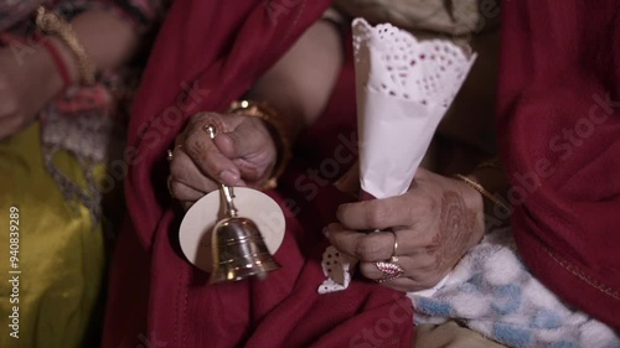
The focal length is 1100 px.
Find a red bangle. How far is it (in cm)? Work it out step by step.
Pixel: (56, 61)
Edge pixels: (42, 36), (70, 86)
Apparent size = sqrt((70 - 42)^2 + (86 - 36)^2) = 57 px
Real size: about 4.1 cm
Depth = focal length * real size / apparent size = 1100 * 4.1 / 57 = 79.1 cm
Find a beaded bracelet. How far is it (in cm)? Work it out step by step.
Pixel: (68, 40)
Edge pixels: (40, 6), (94, 81)
Apparent size = sqrt((94 - 40)^2 + (81 - 6)^2) = 92 px
Real size: about 6.7 cm
Depth = focal length * real size / apparent size = 1100 * 6.7 / 92 = 80.1 cm
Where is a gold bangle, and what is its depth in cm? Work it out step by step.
Pixel: (273, 130)
Edge pixels: (251, 100), (283, 172)
Apparent size = sqrt((283 - 251)^2 + (172 - 100)^2) = 79 px
Real size: about 5.3 cm
Depth = focal length * real size / apparent size = 1100 * 5.3 / 79 = 73.8 cm
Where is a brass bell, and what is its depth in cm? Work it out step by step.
Pixel: (237, 243)
Edge pixels: (207, 126), (246, 276)
Apparent size = sqrt((246 - 207)^2 + (276 - 126)^2) = 155 px
Real size: about 8.7 cm
Depth = focal length * real size / apparent size = 1100 * 8.7 / 155 = 61.7 cm
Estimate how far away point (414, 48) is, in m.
0.525
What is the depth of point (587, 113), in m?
0.627
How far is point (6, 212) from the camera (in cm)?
71.5
